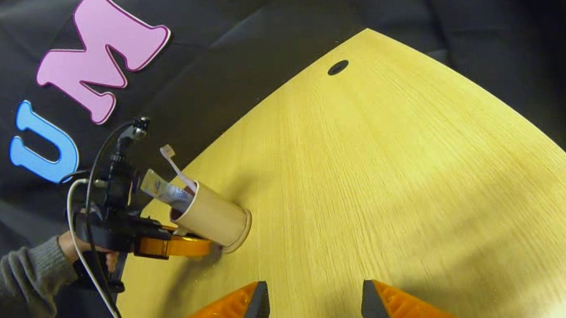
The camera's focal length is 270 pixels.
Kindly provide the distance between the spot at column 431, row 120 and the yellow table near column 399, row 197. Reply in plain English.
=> A string stretched from the spot at column 431, row 120 to the yellow table near column 399, row 197 would measure 10.7 centimetres.
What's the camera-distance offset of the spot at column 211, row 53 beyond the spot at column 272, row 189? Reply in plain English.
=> The depth offset of the spot at column 211, row 53 relative to the spot at column 272, row 189 is 19.0 centimetres.
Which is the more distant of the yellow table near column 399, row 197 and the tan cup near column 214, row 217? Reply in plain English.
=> In this photo, of the yellow table near column 399, row 197 and the tan cup near column 214, row 217, the more distant one is the tan cup.
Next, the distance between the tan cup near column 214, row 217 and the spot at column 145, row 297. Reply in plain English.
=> The vector from the tan cup near column 214, row 217 to the spot at column 145, row 297 has a length of 43.0 centimetres.
